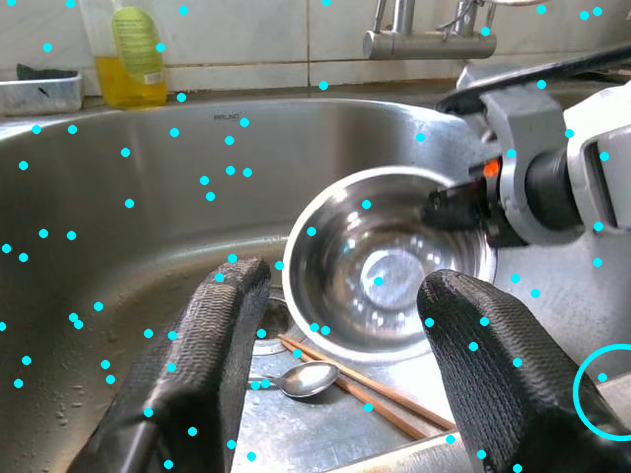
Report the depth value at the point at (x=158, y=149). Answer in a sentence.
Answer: It's about 45 centimeters away.
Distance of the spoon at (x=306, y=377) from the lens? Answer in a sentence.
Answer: That's 36 centimeters.
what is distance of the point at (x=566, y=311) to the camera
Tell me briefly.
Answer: Maybe 30 centimeters.
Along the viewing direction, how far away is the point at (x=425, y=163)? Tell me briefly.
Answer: Roughly 44 centimeters.
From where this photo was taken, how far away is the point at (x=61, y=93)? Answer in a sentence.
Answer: It's roughly 39 centimeters from the lens.
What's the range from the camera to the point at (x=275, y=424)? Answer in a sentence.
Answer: The camera is 33 centimeters from the point at (x=275, y=424).
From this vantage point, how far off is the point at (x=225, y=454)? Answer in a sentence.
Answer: It's about 7 centimeters away.
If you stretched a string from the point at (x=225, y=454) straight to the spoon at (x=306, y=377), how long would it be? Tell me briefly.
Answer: Somewhere around 31 centimeters.
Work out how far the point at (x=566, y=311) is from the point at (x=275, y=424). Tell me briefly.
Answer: About 25 centimeters apart.
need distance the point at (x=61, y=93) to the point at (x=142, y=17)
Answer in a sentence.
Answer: I'd say 11 centimeters.
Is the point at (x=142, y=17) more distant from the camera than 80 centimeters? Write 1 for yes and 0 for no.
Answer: 0
